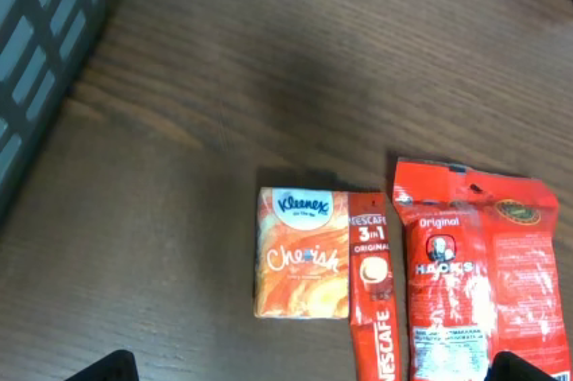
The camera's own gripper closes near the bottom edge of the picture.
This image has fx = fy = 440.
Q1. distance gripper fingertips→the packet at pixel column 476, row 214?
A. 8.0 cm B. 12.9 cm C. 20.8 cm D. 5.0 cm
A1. C. 20.8 cm

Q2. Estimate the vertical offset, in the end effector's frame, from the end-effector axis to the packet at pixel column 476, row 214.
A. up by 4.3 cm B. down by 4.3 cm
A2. B. down by 4.3 cm

